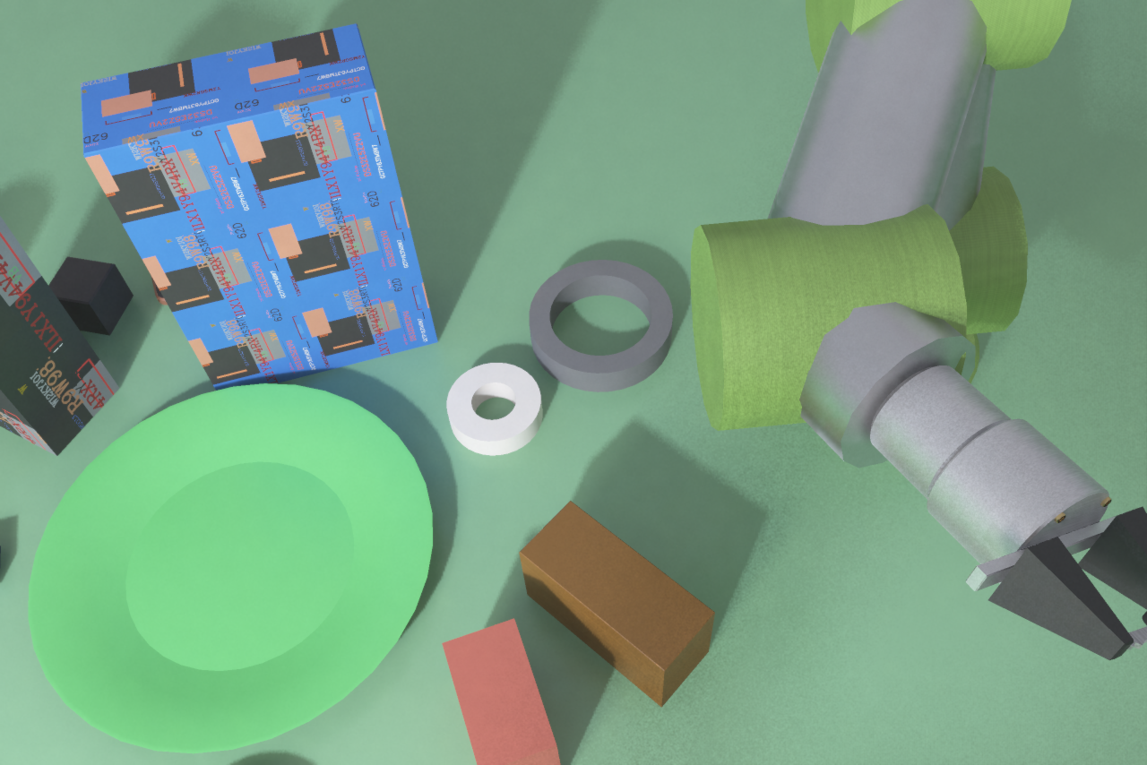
Query: How far from the camera would you say the box at (264, 205) is?
a: 66.7 cm
b: 656.3 cm
c: 143.0 cm
d: 306.3 cm
Result: a
Query: At what distance from the camera does the plate at (230, 568) appear?
a: 71.9 cm
b: 41.9 cm
Result: a
Query: Along the viewing direction, how far away is point (99, 632)?
a: 69.0 cm
b: 48.8 cm
c: 34.6 cm
d: 24.4 cm
Result: a
Query: Please report the distance between the lens and point (750, 361).
a: 105.3 cm
b: 51.0 cm
c: 217.2 cm
Result: b
Query: please estimate depth for point (895, 344)
a: 49.0 cm
b: 27.4 cm
Result: a
